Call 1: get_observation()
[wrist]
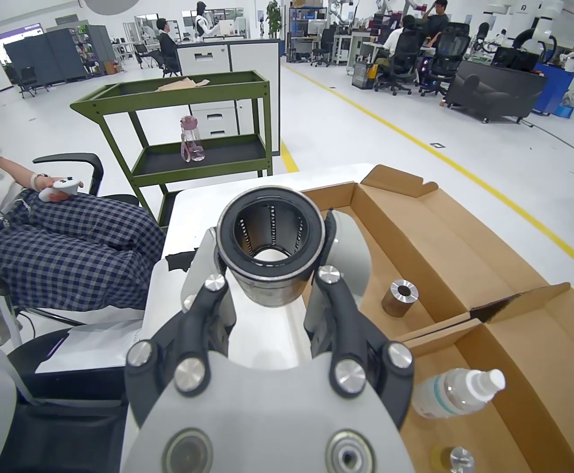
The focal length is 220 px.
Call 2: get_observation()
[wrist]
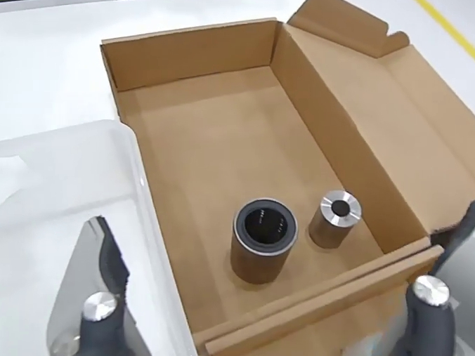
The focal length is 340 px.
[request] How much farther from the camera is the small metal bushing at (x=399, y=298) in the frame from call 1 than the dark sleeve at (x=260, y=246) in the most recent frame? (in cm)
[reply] 4.2
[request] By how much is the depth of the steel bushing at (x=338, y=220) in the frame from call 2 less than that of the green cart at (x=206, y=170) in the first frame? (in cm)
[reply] 66.4
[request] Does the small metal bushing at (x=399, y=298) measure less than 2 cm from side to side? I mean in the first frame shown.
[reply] Nope
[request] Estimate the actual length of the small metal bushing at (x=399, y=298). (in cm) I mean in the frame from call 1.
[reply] 6.1
